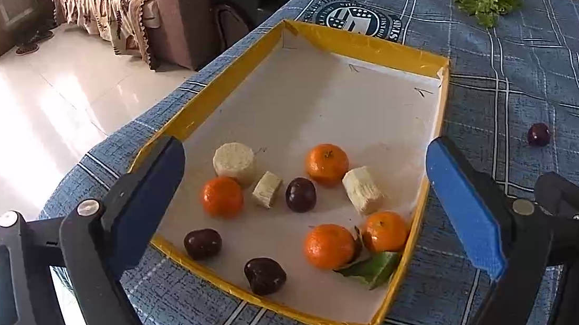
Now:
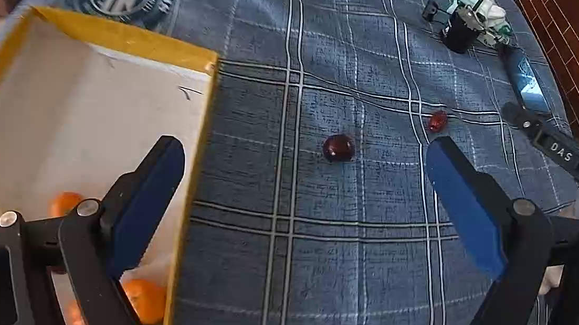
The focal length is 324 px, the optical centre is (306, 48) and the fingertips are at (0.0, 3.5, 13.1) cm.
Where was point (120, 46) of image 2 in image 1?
[365, 56]
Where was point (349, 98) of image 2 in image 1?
[543, 101]
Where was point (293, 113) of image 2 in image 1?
[502, 111]
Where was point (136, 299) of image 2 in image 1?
[388, 225]
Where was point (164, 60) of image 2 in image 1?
[402, 67]
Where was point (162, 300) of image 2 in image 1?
[407, 231]
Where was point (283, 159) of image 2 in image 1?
[498, 141]
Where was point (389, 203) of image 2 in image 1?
[578, 181]
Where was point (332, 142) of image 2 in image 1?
[535, 129]
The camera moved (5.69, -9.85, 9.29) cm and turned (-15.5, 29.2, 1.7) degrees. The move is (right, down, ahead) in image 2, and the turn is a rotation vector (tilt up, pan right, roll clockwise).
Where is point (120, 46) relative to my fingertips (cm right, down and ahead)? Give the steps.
Match in image 1: (365, 56)
Lens distortion: noticeable, but triangulation still works here
With the camera's turn undone = (365, 56) rotated by (15.5, -29.2, -1.7) degrees = (192, -36)
Parallax in y = -36 − 46 = -82 px
Pixels from centre = -36 − 48 = -84 px
Depth = (focal length × move down − pixels from centre × move ahead) ÷ parallax = (324 × (-9.85) − (-84) × 9.29) ÷ (-82) = (-3191.4 − (-780.36)) ÷ (-82) = -2411.04 ÷ (-82) = 29.4 cm
Right of the camera ≈ -19.1 cm
Down from the camera ≈ -0.2 cm
From the fingertips = (right, down, depth) − fingertips = (-19.1, -0.2, 29.4) − (0.0, 3.5, 13.1) = (-19.1, -3.7, 16.3) cm
Between the fingers? no
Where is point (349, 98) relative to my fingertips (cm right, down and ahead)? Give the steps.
Match in image 1: (543, 101)
Lens distortion: too large to triangulate
Depth ≈ 34.6 cm
Right of the camera ≈ 4.8 cm
Down from the camera ≈ 5.4 cm
From the fingertips = (right, down, depth) − fingertips = (4.8, 5.4, 34.6) − (0.0, 3.5, 13.1) = (4.8, 1.9, 21.5) cm
Between the fingers? no
